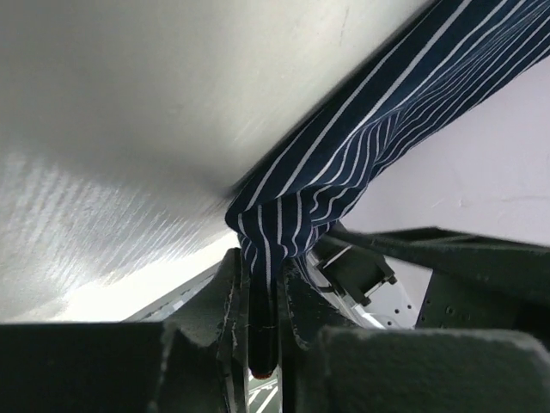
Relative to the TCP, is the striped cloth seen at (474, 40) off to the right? Yes.
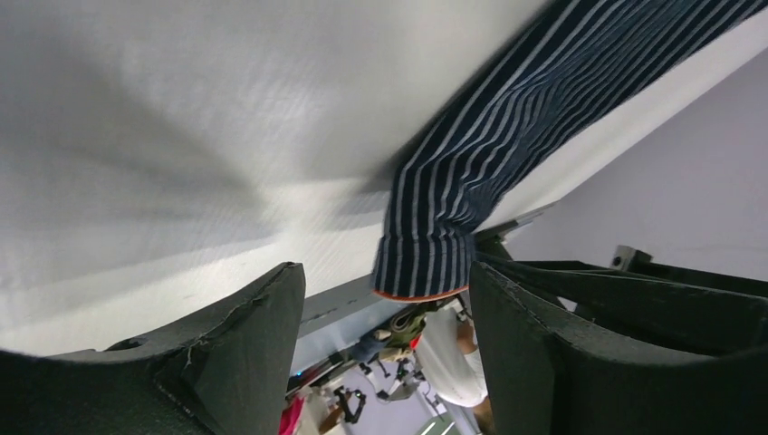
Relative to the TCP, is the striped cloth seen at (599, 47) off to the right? Yes.
